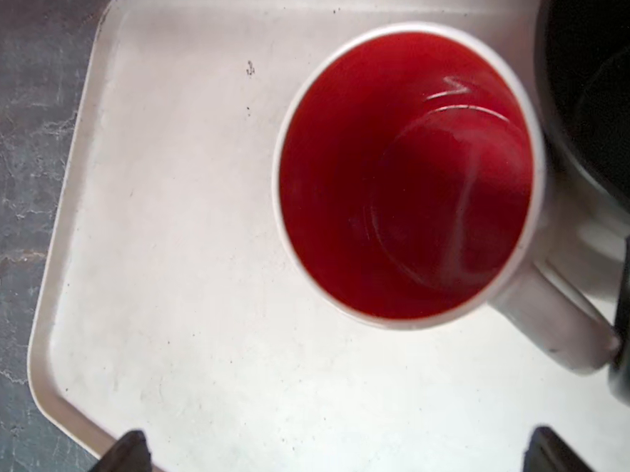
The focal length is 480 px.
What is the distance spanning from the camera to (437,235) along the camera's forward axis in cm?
20.7

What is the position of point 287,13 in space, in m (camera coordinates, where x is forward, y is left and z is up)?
(0.258, 0.015, 0.116)

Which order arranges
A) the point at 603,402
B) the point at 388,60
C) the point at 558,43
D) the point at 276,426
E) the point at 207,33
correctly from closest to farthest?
the point at 558,43 < the point at 388,60 < the point at 603,402 < the point at 276,426 < the point at 207,33

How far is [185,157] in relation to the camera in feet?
0.959

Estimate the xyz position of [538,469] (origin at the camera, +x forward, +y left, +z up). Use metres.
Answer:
(0.092, -0.042, -0.040)

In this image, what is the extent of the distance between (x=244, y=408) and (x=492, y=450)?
0.413ft

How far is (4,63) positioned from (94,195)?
173 millimetres

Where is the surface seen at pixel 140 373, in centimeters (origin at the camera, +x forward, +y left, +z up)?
(30.2, 10.5, -7.6)

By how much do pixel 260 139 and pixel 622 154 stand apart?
172 millimetres

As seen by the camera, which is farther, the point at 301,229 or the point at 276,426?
the point at 276,426

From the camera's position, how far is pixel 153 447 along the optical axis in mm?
294

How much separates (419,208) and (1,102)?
37.6 cm

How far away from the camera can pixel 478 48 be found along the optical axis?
124 millimetres

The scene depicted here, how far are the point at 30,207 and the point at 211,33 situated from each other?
0.201 m

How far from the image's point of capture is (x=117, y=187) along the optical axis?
1.054 feet

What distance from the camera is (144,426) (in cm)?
29.9

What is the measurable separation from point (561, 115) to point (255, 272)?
7.33 inches

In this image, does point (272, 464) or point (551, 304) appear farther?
point (272, 464)

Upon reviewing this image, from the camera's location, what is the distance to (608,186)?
3.85 inches

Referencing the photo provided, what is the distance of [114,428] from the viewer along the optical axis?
0.311 metres

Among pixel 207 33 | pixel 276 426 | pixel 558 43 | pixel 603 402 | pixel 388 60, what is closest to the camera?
pixel 558 43

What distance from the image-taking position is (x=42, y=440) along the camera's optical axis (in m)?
0.352

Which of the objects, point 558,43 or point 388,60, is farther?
point 388,60
